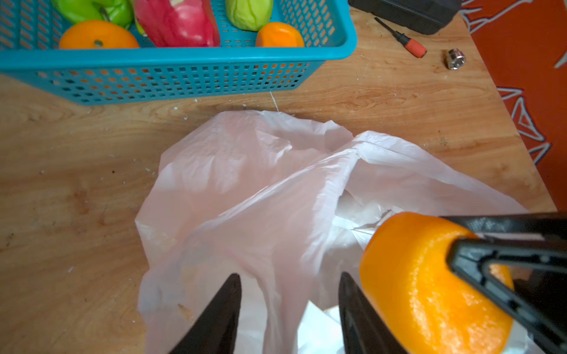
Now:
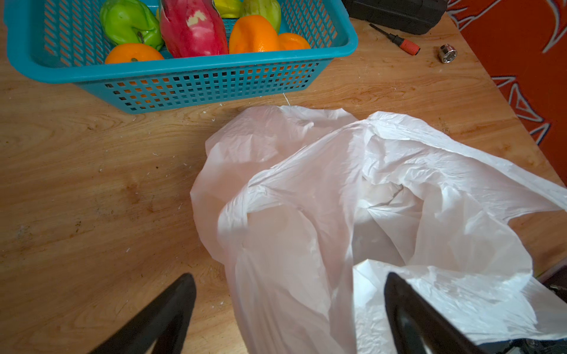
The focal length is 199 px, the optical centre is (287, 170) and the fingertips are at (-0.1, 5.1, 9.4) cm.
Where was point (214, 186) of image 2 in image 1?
[161, 218]
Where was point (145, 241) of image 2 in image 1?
[92, 259]
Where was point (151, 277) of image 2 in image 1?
[97, 302]
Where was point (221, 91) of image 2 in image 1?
[194, 87]
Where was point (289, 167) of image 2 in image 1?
[242, 215]
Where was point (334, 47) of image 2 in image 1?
[329, 47]
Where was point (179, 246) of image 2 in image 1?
[133, 266]
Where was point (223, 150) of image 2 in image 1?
[176, 173]
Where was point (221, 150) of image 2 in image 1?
[174, 173]
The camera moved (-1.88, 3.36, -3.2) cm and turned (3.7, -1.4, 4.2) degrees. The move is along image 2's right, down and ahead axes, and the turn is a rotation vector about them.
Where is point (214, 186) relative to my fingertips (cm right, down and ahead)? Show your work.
Match in image 1: (161, 218)
Lens distortion: small
Corrected for the turn = (161, 218) rotated by (-3.7, 1.4, -4.2) degrees = (170, 240)
Shift in y = 240 - 186 = 54 px
Pixels from centre = 240 - 170 = 70 px
Depth = (focal length · move down - pixels from centre · move ahead) / shift = (199 · 3.36 - 70 · (-3.2)) / 54 = (668.64 - (-224)) / 54 = 892.64 / 54 = 16.5 cm
Right of the camera = (x - centre x) · depth / focal length = (214 - 287) · 16.5 / 199 = -6.1 cm
Down from the camera = (y - centre y) · depth / focal length = (186 - 170) · 16.5 / 199 = 1.3 cm
From the fingertips = (right, down, depth) - fingertips = (-6.1, 1.3, 16.5) - (-0.1, 5.1, 9.4) = (-6.0, -3.8, 7.1) cm
Is that point where the fingertips would close? no
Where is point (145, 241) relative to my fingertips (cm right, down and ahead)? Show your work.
Match in image 1: (92, 259)
Lens distortion: small
Corrected for the turn = (92, 259) rotated by (-3.7, 1.4, -4.2) degrees = (102, 287)
Shift in y = 287 - 241 = 46 px
Pixels from centre = 287 - 170 = 117 px
Depth = (focal length · move down - pixels from centre · move ahead) / shift = (199 · 3.36 - 117 · (-3.2)) / 46 = (668.64 - (-374.4)) / 46 = 1043.04 / 46 = 22.7 cm
Right of the camera ≈ -16.3 cm
Down from the camera ≈ 7.6 cm
From the fingertips = (right, down, depth) - fingertips = (-16.3, 7.6, 22.7) - (-0.1, 5.1, 9.4) = (-16.2, 2.5, 13.3) cm
Is that point where the fingertips would close? no
